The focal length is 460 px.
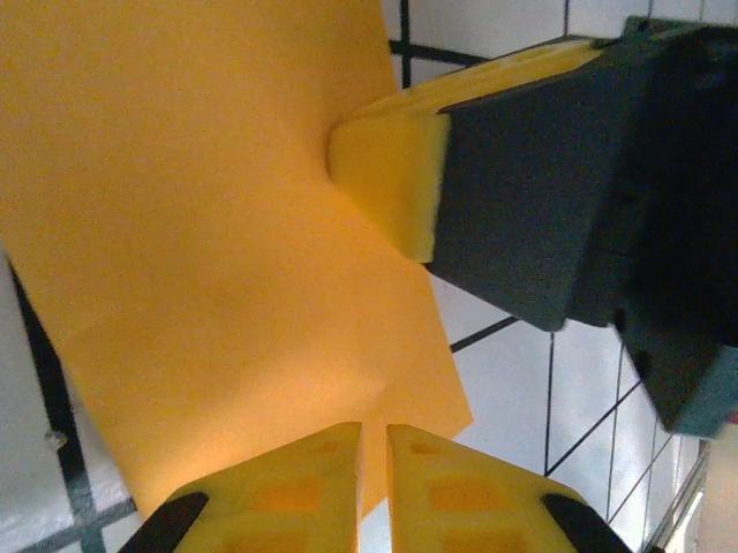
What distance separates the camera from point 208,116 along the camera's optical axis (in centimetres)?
9.7

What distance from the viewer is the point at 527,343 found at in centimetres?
20.9

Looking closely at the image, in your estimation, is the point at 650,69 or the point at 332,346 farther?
the point at 332,346

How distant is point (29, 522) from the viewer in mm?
86

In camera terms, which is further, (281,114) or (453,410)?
(453,410)

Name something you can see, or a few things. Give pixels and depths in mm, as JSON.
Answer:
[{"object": "paper", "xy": [208, 230], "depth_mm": 101}]

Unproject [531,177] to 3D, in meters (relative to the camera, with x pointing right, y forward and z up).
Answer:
(0.032, 0.088, 0.020)

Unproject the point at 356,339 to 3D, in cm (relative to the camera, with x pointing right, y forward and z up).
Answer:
(-0.3, 13.4, -1.8)

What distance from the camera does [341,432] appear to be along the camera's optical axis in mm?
84

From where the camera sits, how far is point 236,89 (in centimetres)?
10.0

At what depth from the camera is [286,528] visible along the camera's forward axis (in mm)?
57

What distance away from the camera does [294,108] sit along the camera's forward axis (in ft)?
0.36

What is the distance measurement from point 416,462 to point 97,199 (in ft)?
0.24

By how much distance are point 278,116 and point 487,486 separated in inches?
3.52

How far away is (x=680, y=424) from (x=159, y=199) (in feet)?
0.37

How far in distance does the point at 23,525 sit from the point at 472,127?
0.11 m

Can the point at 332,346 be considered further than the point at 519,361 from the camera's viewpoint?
No

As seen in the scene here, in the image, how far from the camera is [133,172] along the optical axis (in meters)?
0.09
